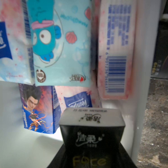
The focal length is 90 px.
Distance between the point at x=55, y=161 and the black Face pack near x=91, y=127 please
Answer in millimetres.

34 millimetres

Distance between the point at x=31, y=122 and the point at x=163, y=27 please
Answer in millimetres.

193 millimetres

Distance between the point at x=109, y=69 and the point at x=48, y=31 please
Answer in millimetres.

55 millimetres

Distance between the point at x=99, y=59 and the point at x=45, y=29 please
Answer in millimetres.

48 millimetres

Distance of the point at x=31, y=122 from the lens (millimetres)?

138 millimetres

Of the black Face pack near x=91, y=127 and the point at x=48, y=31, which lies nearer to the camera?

the black Face pack near x=91, y=127

